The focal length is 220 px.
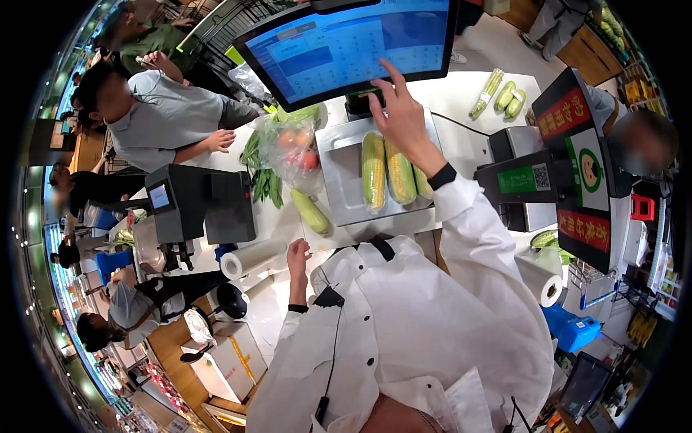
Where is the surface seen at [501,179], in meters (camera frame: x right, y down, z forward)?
(0.442, -0.126, 0.529)

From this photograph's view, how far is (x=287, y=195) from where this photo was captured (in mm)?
813

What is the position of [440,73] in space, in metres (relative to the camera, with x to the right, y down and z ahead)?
(0.202, -0.333, 0.380)

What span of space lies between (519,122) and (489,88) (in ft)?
0.619

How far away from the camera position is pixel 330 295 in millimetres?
461

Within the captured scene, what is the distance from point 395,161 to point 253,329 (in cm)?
195.6

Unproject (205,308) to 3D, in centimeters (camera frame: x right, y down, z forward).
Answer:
(-139.5, 82.6, 168.1)

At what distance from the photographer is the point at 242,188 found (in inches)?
30.39

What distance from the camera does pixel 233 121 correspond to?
989 millimetres

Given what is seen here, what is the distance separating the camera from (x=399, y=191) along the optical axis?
0.561 m

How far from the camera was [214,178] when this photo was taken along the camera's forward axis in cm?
58.5

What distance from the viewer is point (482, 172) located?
25.12 inches

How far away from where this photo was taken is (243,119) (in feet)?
3.406

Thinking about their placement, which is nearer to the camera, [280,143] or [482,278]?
[482,278]

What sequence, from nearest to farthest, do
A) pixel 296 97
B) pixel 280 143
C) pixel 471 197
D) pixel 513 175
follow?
pixel 471 197 → pixel 296 97 → pixel 513 175 → pixel 280 143

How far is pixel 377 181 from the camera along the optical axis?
1.868 feet

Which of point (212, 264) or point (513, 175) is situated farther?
point (212, 264)

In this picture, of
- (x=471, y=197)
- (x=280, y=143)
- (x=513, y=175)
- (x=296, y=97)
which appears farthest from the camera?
(x=280, y=143)

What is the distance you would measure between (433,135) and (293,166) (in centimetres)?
44.9

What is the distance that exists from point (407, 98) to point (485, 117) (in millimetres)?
606

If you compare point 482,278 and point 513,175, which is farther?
point 513,175

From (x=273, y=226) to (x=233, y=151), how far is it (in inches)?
14.92

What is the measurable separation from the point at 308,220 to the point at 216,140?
0.576 meters
